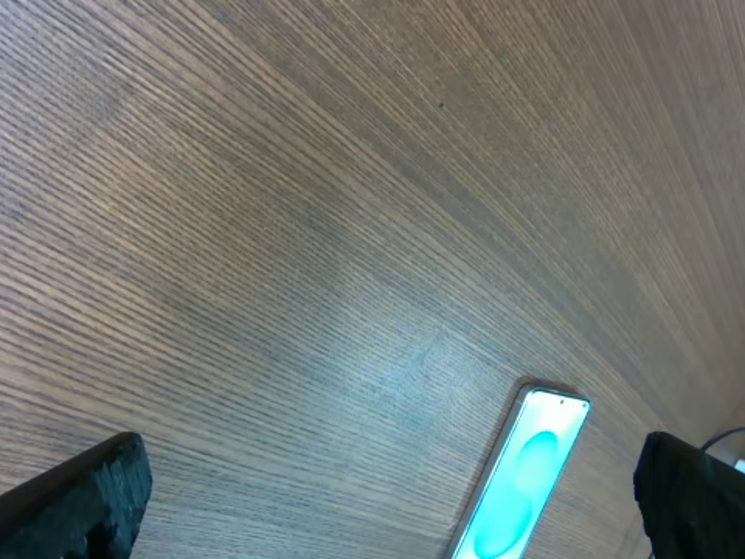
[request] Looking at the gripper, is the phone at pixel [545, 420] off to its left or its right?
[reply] right
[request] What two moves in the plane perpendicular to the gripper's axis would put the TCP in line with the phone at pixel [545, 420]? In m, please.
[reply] right: 0.092, then down: 0.141
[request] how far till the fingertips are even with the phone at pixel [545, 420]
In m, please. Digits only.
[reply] 0.170
